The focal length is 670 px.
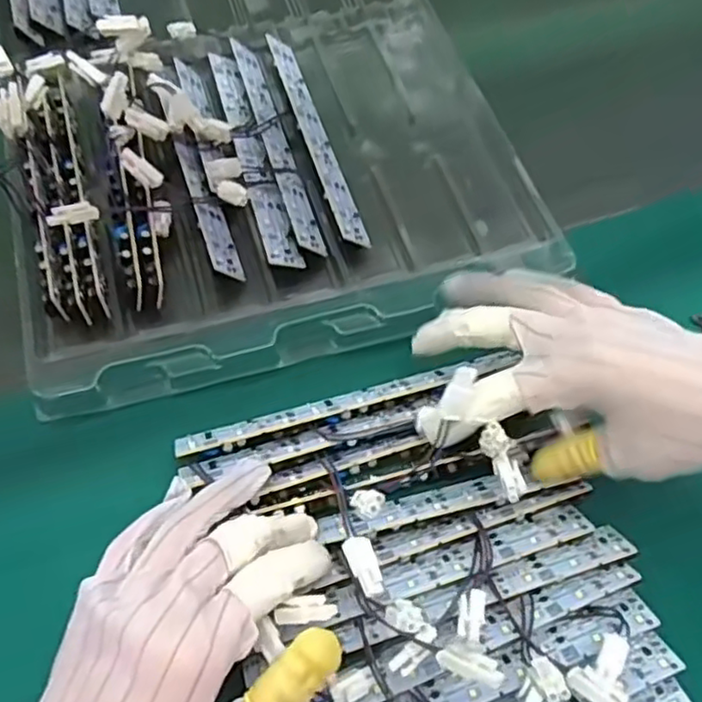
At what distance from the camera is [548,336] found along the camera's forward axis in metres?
0.307

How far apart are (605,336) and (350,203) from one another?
19.5cm

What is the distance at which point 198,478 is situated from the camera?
0.324 metres

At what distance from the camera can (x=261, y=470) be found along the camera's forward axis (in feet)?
1.058

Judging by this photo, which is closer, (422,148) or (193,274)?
(193,274)

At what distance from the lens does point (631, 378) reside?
0.276m

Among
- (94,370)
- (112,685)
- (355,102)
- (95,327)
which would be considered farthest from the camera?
(355,102)

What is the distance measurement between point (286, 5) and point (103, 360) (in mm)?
336

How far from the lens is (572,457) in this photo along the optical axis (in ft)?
1.019

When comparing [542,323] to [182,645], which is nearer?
[182,645]

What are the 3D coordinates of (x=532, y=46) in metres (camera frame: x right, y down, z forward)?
(0.250, -0.418, 0.923)

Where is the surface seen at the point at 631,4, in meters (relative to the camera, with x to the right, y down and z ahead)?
(0.352, -0.435, 0.842)

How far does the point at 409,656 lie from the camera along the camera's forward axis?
0.927 ft

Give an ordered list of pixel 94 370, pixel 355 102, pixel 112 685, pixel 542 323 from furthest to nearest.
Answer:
pixel 355 102
pixel 94 370
pixel 542 323
pixel 112 685

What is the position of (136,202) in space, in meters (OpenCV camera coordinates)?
(-0.128, -0.088, 0.399)

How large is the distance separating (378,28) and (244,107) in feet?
0.434

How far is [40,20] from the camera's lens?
480 mm

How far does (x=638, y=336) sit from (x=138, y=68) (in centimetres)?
36.1

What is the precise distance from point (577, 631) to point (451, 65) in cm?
38.4

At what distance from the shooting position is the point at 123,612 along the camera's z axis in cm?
24.7

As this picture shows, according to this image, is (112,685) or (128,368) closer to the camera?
(112,685)

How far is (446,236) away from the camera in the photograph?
0.417 meters

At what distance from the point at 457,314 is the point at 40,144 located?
0.904 ft
